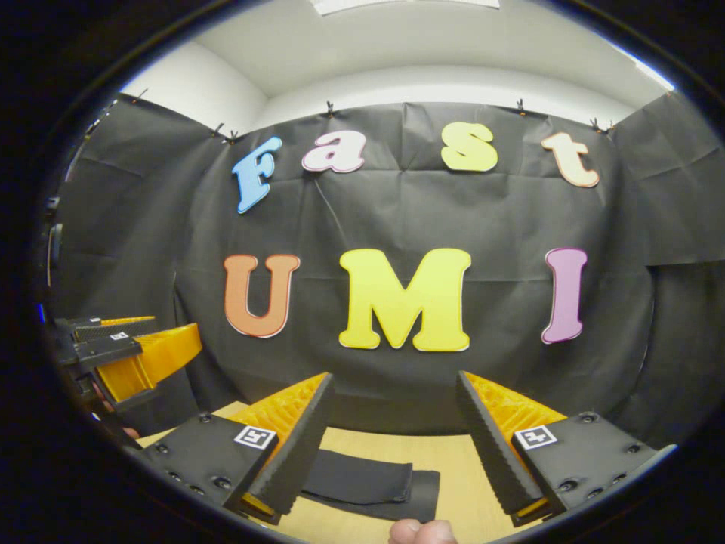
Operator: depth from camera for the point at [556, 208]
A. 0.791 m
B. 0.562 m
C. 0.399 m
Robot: B
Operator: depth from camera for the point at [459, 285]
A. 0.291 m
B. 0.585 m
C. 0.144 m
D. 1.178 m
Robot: B
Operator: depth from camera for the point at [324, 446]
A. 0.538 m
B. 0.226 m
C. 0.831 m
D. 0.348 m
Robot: A
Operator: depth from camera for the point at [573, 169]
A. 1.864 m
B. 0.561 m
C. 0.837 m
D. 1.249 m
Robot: B
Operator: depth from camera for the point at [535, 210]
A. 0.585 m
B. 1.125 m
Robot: A
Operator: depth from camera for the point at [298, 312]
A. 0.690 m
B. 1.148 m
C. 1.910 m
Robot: A
